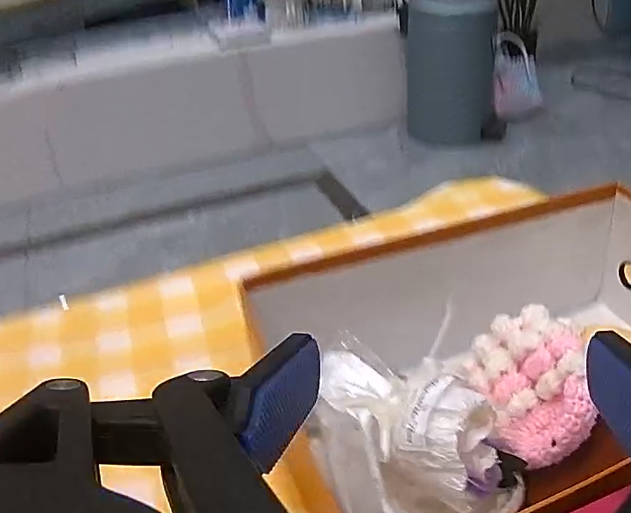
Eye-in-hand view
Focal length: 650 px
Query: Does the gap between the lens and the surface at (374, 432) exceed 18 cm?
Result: Yep.
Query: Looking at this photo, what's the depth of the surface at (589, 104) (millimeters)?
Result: About 1891 mm.
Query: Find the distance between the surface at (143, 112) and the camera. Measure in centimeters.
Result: About 159.4 cm.
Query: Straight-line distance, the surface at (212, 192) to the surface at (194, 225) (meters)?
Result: About 0.155 m.
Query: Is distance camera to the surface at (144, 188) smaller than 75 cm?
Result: Nope.
